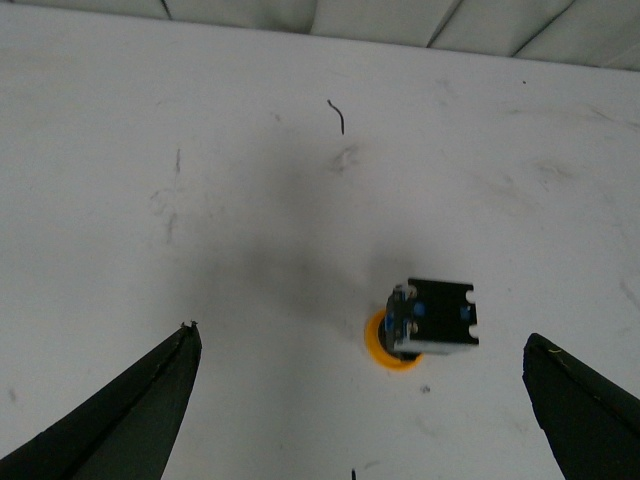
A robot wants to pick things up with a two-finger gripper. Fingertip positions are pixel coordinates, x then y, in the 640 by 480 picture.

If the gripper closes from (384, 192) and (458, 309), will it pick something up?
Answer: No

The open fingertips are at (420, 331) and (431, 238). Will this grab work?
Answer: No

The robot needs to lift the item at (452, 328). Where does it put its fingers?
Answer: [[412, 379], [422, 277]]

